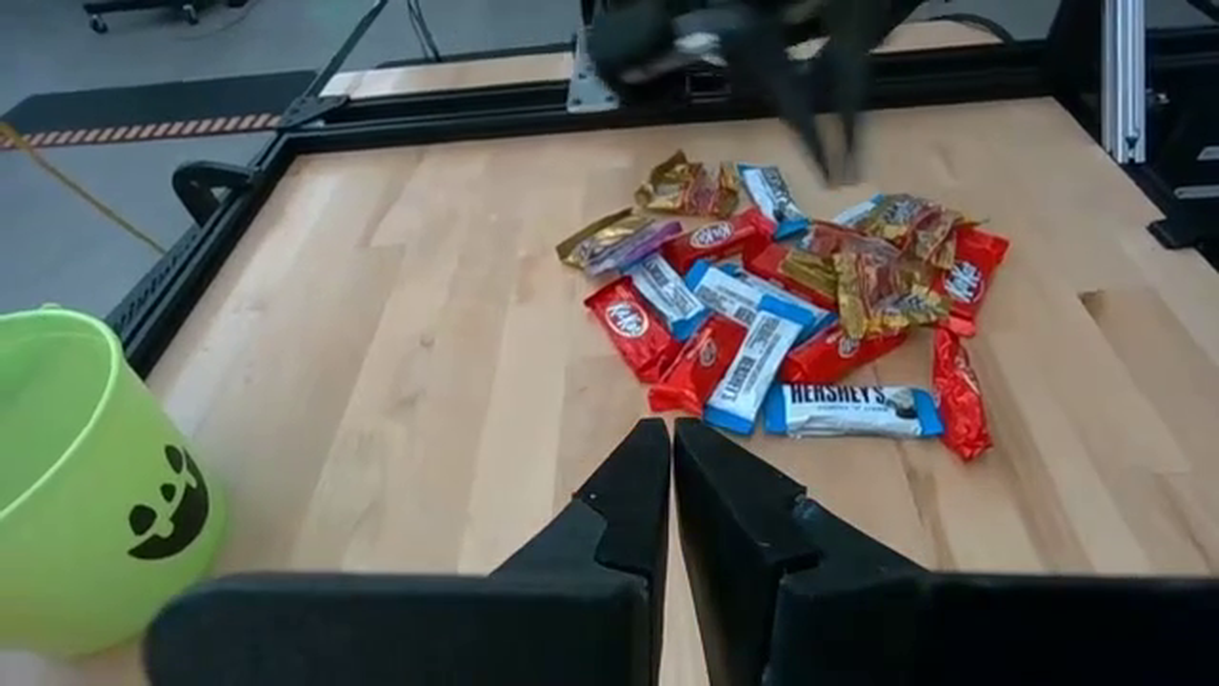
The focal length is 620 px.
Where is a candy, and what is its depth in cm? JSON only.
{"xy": [682, 389], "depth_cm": 35.7}
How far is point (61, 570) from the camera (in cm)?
25.6
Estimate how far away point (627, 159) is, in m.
0.550
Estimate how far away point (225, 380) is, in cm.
42.1
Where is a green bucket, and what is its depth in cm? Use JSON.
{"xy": [111, 505], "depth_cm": 26.4}
